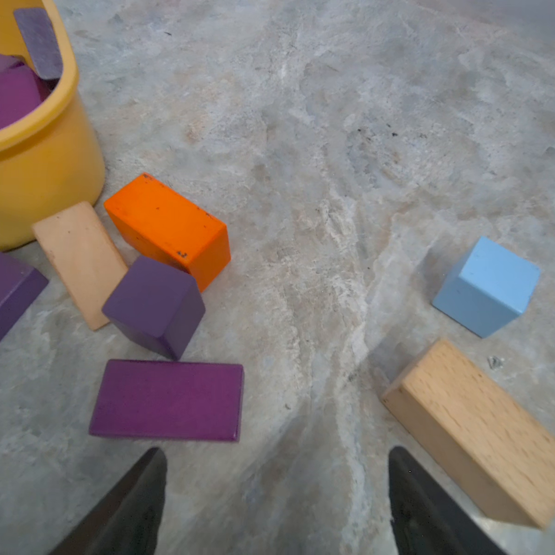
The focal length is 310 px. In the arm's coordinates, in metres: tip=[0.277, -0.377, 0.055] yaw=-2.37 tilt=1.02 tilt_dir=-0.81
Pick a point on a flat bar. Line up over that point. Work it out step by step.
Flat bar: pixel (167, 401)
Spot straight below the gripper: (277, 465)
Error right in the image ≈ -0.046 m
Error up in the image ≈ 0.021 m
Image right, in the arm's axes = (cos(yaw), sin(yaw)) = (cos(-2.37), sin(-2.37)) = (-0.717, -0.697)
Image up, in the arm's axes = (-sin(yaw), cos(yaw)) = (0.697, -0.717)
Move = error right × image right + error up × image up = -0.046 × (-0.717, -0.697) + 0.021 × (0.697, -0.717) = (0.048, 0.017) m
Target = tip + move = (0.277, -0.377) + (0.048, 0.017) = (0.325, -0.360) m
Distance to move = √(0.048² + 0.017²) = 0.051 m
Lined up before the move (within 0.02 m)? 0.051 ≥ 0.02, so no
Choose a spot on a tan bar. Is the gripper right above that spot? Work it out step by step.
Tan bar: pixel (79, 262)
Spot straight below the gripper: (277, 465)
Error right in the image ≈ -0.100 m
Error up in the image ≈ 0.083 m
Image right, in the arm's axes = (cos(yaw), sin(yaw)) = (cos(-2.37), sin(-2.37)) = (-0.717, -0.697)
Image up, in the arm's axes = (-sin(yaw), cos(yaw)) = (0.697, -0.717)
Move = error right × image right + error up × image up = -0.100 × (-0.717, -0.697) + 0.083 × (0.697, -0.717) = (0.130, 0.010) m
Target = tip + move = (0.277, -0.377) + (0.130, 0.010) = (0.407, -0.367) m
Distance to move = √(0.130² + 0.010²) = 0.130 m
Lined up (within 0.02 m)? 0.130 ≥ 0.02, so no
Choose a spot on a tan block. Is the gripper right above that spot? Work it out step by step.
Tan block: pixel (475, 427)
Spot straight below the gripper: (277, 465)
Error right in the image ≈ 0.072 m
Error up in the image ≈ 0.009 m
Image right, in the arm's axes = (cos(yaw), sin(yaw)) = (cos(-2.37), sin(-2.37)) = (-0.717, -0.697)
Image up, in the arm's axes = (-sin(yaw), cos(yaw)) = (0.697, -0.717)
Move = error right × image right + error up × image up = 0.072 × (-0.717, -0.697) + 0.009 × (0.697, -0.717) = (-0.045, -0.057) m
Target = tip + move = (0.277, -0.377) + (-0.045, -0.057) = (0.232, -0.434) m
Distance to move = √((-0.045)² + (-0.057)²) = 0.073 m
Lined up (within 0.02 m)? 0.073 ≥ 0.02, so no
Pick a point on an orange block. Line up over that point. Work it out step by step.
Orange block: pixel (172, 226)
Spot straight below the gripper: (277, 465)
Error right in the image ≈ -0.052 m
Error up in the image ≈ 0.094 m
Image right, in the arm's axes = (cos(yaw), sin(yaw)) = (cos(-2.37), sin(-2.37)) = (-0.717, -0.697)
Image up, in the arm's axes = (-sin(yaw), cos(yaw)) = (0.697, -0.717)
Move = error right × image right + error up × image up = -0.052 × (-0.717, -0.697) + 0.094 × (0.697, -0.717) = (0.103, -0.031) m
Target = tip + move = (0.277, -0.377) + (0.103, -0.031) = (0.380, -0.408) m
Distance to move = √(0.103² + (-0.031)²) = 0.108 m
Lined up before the move (within 0.02 m)? 0.108 ≥ 0.02, so no
